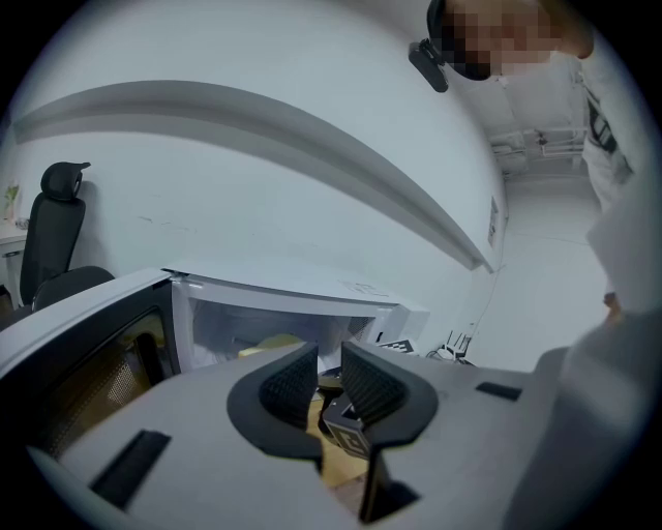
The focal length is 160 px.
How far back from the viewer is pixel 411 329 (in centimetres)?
26.6

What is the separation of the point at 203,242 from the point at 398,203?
1.020 meters

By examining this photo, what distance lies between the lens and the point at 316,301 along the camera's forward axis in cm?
20.7

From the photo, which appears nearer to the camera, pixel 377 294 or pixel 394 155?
pixel 377 294

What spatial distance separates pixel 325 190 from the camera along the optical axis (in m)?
0.676

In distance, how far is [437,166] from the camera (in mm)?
743

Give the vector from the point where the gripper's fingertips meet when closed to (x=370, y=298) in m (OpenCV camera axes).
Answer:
(0.060, 0.005, 0.149)

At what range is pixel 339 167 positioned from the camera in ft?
2.240

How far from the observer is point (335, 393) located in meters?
0.203

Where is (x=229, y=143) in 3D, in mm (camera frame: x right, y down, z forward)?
(-415, -496, 473)

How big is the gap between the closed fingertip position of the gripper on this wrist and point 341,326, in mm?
257

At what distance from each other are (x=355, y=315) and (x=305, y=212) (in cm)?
53.8

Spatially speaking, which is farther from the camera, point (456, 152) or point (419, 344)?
point (419, 344)

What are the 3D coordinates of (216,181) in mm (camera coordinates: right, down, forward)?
(-447, -325, 488)

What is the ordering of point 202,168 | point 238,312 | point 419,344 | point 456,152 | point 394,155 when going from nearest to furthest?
point 238,312 < point 202,168 < point 394,155 < point 456,152 < point 419,344

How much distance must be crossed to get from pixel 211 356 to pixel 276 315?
23.0 centimetres

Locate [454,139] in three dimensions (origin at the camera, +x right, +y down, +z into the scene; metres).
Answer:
(0.961, -0.979, 0.823)

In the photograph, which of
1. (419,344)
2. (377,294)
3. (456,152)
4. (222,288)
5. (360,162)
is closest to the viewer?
(222,288)

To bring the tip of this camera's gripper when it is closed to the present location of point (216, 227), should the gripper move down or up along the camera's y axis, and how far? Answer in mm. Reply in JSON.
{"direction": "up", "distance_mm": 199}

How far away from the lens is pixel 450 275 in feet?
4.226

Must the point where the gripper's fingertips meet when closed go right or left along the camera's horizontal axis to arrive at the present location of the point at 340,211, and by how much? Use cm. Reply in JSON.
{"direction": "right", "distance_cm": 3.9}

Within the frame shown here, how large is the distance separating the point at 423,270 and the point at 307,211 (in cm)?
94.1

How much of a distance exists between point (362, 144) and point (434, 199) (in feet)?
1.734

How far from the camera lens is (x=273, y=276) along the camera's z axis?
0.230 metres

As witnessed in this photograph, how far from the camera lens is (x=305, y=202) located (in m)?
0.649

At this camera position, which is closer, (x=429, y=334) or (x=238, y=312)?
(x=238, y=312)

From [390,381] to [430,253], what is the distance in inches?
49.90
